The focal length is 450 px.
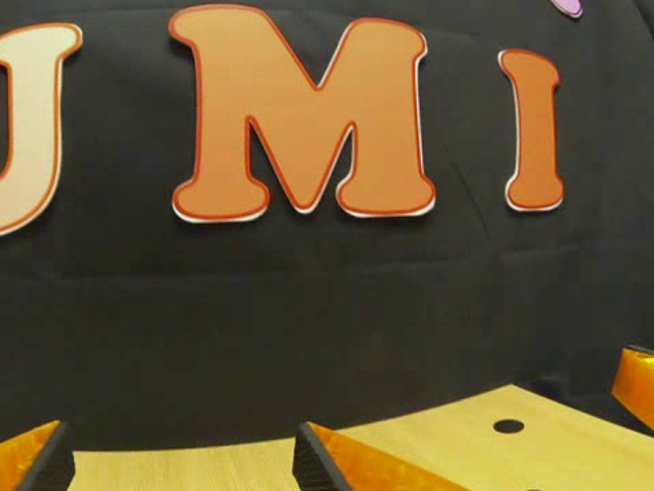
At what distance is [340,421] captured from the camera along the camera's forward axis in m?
0.624

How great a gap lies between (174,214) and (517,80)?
603mm

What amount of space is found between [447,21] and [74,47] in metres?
0.555

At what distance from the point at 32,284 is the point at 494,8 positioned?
2.865 feet

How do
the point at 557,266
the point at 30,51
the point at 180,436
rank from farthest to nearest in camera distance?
the point at 557,266
the point at 180,436
the point at 30,51

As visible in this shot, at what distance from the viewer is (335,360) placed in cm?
60.0

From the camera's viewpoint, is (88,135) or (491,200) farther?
(491,200)

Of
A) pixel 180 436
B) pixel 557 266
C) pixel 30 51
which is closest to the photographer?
pixel 30 51

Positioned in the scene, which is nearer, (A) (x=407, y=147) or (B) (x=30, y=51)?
(B) (x=30, y=51)

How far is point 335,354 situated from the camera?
0.598 meters

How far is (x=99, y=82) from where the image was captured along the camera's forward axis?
0.428 m

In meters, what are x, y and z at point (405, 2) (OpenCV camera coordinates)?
(0.151, -0.407, 0.572)

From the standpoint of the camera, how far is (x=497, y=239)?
66.6cm

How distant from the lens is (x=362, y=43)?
0.541 metres

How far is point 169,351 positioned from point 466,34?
0.703 m

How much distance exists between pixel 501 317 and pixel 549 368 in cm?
23.7

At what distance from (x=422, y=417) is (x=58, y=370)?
0.554m

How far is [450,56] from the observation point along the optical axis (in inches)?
24.00

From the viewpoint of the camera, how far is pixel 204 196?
488 mm

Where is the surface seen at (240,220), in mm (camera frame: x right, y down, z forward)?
(-102, -34, 511)

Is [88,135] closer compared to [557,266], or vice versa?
[88,135]

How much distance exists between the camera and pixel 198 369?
527 mm

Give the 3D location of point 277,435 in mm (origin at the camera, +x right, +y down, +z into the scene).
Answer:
(-54, 314, 587)
